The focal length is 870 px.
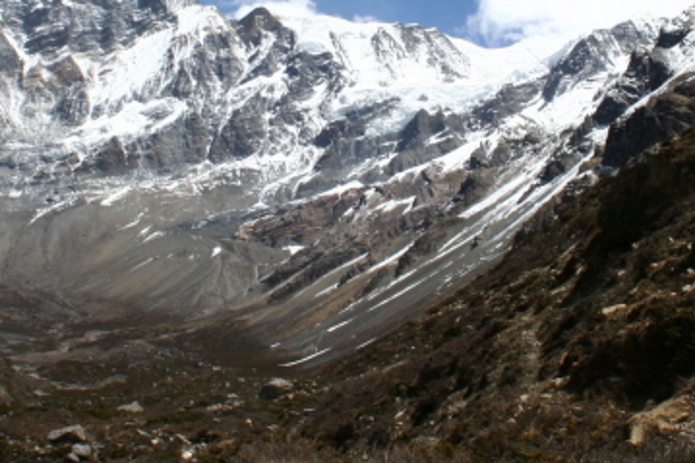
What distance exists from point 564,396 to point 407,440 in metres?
6.79

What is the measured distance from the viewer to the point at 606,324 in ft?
73.9

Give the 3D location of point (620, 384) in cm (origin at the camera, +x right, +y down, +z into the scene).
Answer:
(600, 326, 1996)

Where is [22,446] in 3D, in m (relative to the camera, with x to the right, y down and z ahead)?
(-10.65, 6.88, 29.10)

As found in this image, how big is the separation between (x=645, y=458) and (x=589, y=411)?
8.23 meters

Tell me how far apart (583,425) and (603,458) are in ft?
20.7

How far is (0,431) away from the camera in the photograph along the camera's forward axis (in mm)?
31573

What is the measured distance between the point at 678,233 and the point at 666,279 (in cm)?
321

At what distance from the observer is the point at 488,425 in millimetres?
23491

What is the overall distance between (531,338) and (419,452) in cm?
818

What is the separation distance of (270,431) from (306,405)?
87.1 ft

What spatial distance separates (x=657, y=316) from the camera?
19.7 metres

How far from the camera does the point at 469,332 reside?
40390 mm

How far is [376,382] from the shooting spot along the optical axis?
40652 mm

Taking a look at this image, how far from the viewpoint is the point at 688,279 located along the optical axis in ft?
70.8

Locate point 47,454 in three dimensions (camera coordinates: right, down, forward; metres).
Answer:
(-9.72, 7.04, 28.82)

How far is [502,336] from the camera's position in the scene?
101ft

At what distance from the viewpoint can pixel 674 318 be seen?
62.2ft
